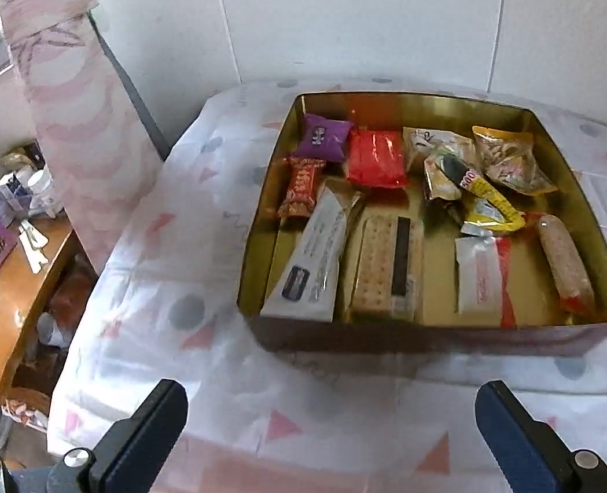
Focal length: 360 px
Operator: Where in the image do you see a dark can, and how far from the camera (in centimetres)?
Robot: not found
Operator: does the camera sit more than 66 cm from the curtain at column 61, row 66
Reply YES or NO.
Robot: NO
